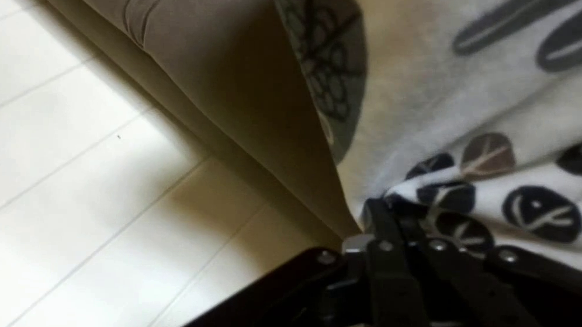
As far as I can tell, pixel (215, 158) is 49.2 cm from the camera.
From the lens, pixel (251, 112) is about 37.1 cm away.
The distance from the camera to pixel (73, 39) comes out to 49.5 cm.
As far as I can tell, pixel (176, 230) is 44.4 cm from the camera.
The picture puts pixel (283, 76) at a depth of 36.2 cm.
As far as I can tell, pixel (109, 38) is 45.6 cm from the camera.
